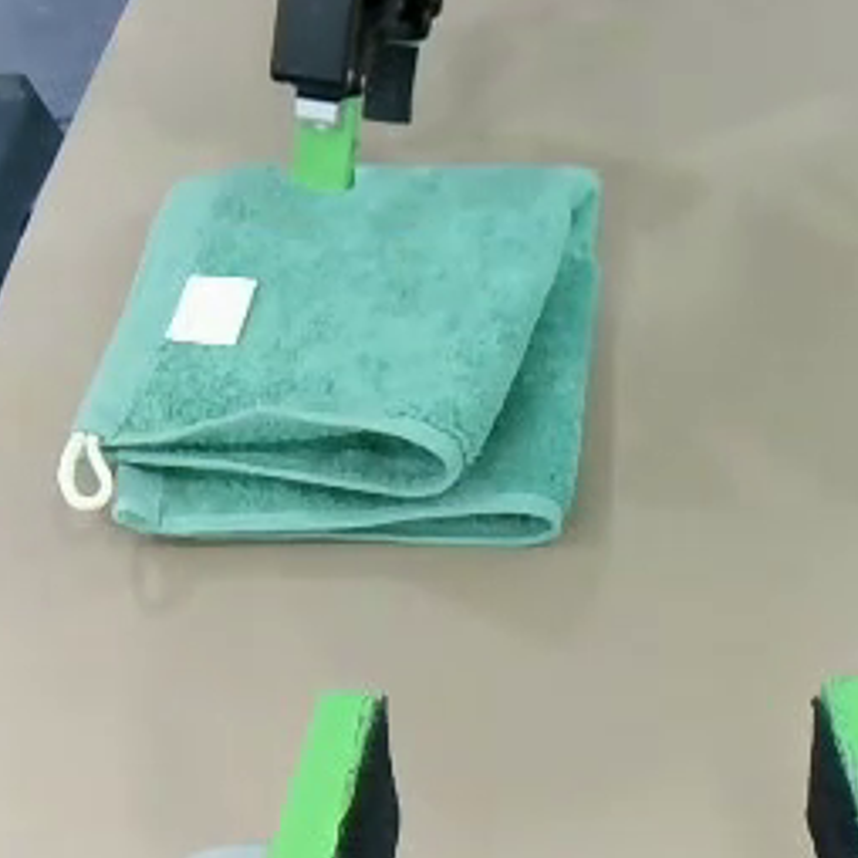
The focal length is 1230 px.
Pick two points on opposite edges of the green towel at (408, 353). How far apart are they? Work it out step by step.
Physical size ≈ 19.0 cm
Opposite edges: (110, 349), (590, 356)
Apparent size = √((590 − 110)² + (356 − 349)²) = 480 px
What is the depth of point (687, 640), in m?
0.407
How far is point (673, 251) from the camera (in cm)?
50.6
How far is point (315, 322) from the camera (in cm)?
46.0
